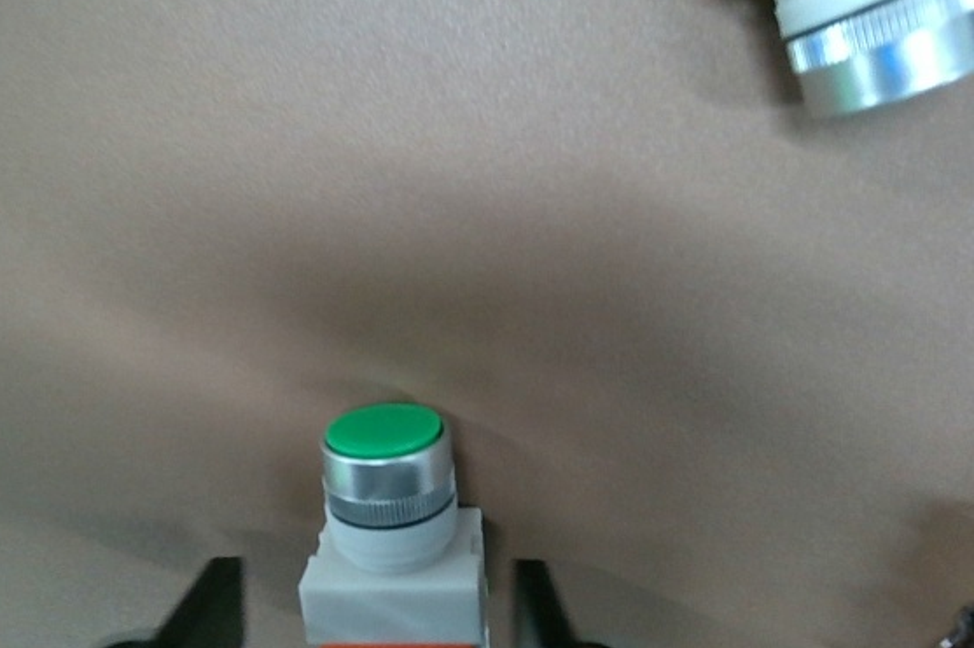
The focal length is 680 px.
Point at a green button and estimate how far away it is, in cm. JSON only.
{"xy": [389, 430], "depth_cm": 14.0}
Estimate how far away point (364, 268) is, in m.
0.144
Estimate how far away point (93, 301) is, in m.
0.152
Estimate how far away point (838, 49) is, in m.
0.106
